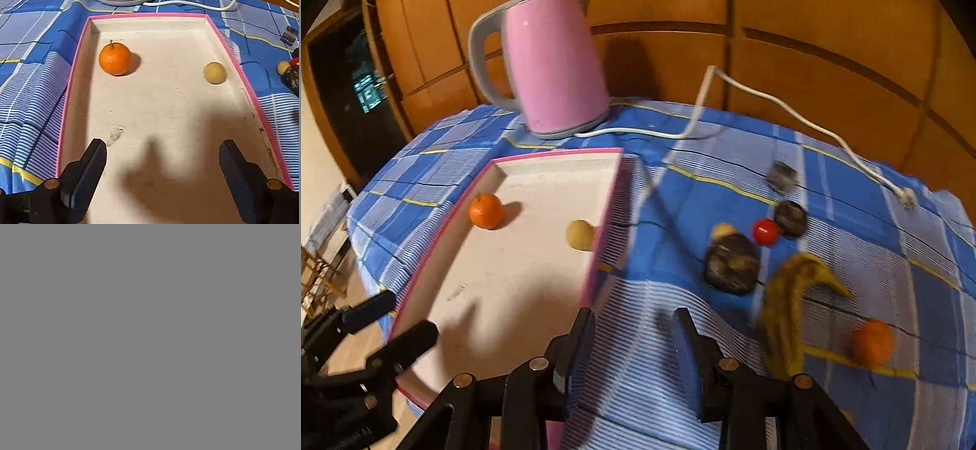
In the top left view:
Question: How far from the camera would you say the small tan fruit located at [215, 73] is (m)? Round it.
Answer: Roughly 0.25 m from the viewpoint.

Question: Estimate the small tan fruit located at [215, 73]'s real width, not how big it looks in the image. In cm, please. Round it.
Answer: About 3 cm, judging by the image.

